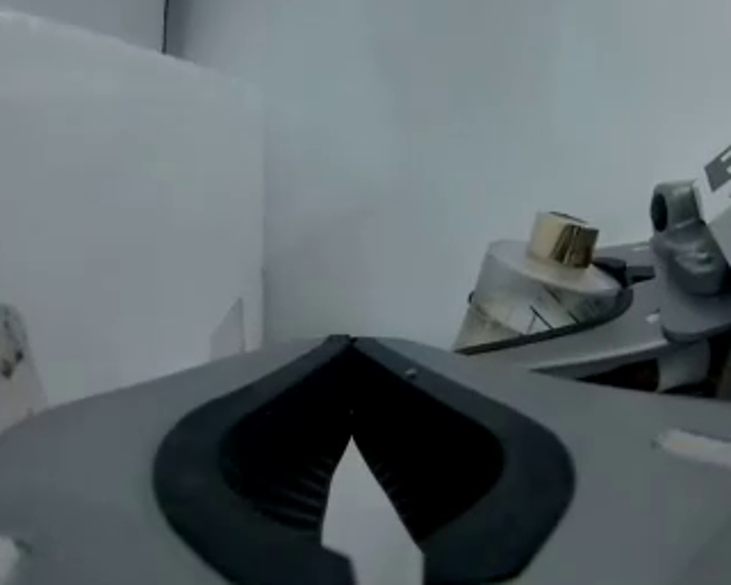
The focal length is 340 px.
Input: At which pixel can you see a bottle, and how far away, in inches? If it isn't there, say "None".
Output: [540, 278], 5.2 inches
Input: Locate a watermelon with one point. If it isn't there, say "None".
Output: None
